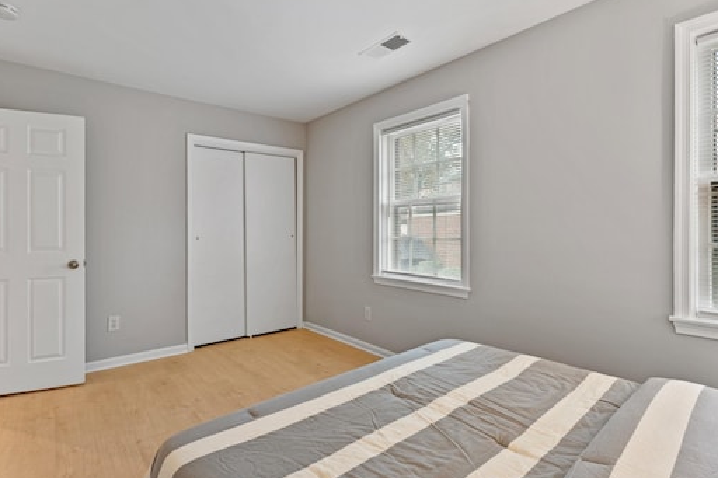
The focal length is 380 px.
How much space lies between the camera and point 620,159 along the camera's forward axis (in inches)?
80.5

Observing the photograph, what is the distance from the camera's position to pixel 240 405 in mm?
2556

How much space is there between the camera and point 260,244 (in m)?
4.16

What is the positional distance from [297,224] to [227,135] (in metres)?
1.23

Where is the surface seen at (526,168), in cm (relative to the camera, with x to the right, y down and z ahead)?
(105, -44, 245)

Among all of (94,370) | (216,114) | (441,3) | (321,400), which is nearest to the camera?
(321,400)

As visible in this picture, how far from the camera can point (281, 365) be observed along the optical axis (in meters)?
3.30

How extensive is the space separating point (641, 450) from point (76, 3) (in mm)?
3153

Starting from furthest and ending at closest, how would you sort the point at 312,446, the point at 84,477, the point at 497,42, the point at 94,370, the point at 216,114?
the point at 216,114, the point at 94,370, the point at 497,42, the point at 84,477, the point at 312,446

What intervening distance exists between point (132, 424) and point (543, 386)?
2292 mm

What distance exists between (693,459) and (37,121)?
3846 millimetres

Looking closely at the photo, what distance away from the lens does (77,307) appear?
9.41 feet

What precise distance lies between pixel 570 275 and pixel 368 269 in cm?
180

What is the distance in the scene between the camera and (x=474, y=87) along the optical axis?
8.94 feet

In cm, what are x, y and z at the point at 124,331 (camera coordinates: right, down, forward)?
(-203, 80, 329)

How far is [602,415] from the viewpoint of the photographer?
1249mm

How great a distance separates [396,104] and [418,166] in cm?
59

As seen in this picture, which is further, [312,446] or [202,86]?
[202,86]

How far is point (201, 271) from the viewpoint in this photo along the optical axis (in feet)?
12.3

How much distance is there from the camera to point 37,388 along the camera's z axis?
271 centimetres

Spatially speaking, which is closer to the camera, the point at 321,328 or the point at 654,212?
the point at 654,212

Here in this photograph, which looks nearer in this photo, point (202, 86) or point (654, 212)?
point (654, 212)

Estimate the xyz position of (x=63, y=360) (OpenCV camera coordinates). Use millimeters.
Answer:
(-2188, 902, 2807)
